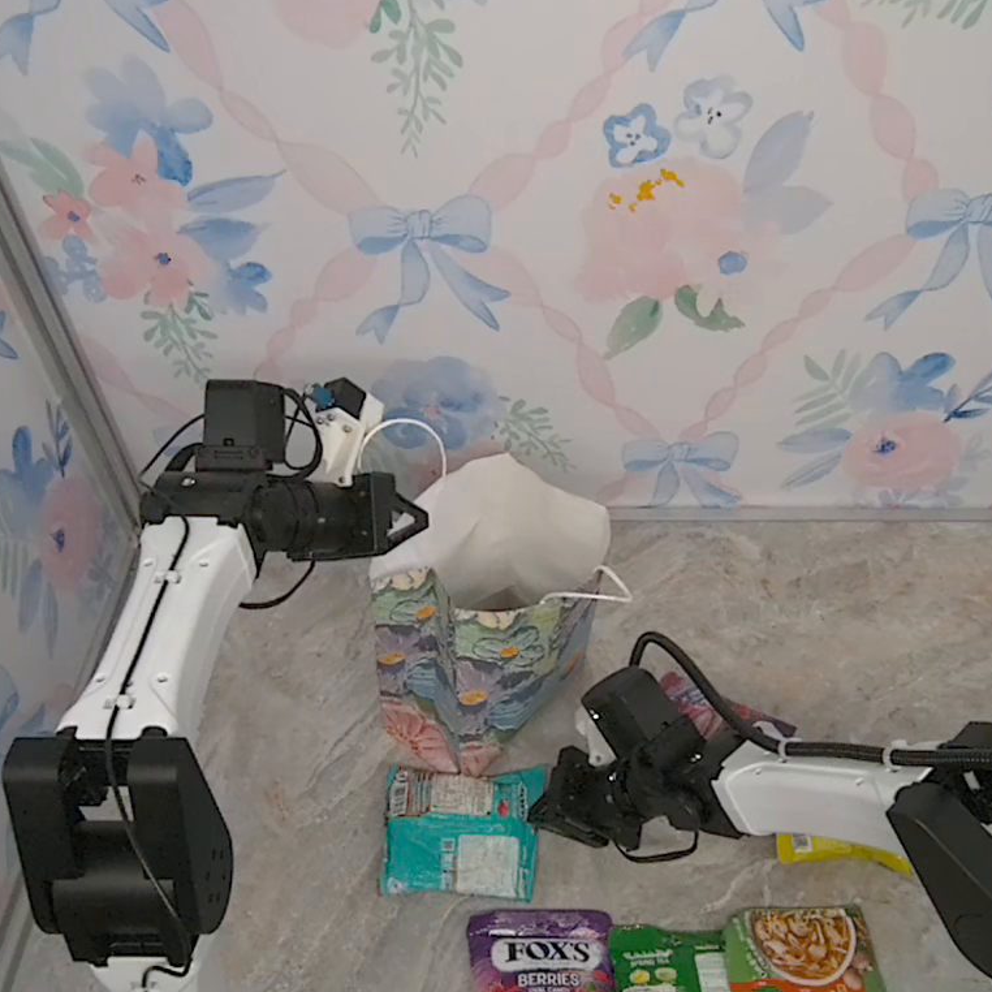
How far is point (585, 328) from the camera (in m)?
1.07
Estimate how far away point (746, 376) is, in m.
1.12
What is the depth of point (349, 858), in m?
0.94
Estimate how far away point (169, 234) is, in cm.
97.6
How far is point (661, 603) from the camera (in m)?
1.15
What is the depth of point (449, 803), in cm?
94.0
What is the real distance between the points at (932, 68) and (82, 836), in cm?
91.6
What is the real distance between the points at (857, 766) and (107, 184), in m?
0.86
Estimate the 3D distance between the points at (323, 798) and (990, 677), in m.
0.73
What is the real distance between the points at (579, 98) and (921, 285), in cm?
41.3
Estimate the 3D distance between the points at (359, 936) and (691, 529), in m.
0.63
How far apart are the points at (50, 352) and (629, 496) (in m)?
0.68
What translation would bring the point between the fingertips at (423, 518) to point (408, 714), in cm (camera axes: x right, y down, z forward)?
-2.8, 18.8, 9.9
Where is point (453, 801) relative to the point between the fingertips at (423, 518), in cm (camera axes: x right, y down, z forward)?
2.2, 26.8, 5.8
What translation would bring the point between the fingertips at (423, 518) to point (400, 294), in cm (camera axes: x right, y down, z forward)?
-4.4, -25.4, 15.1
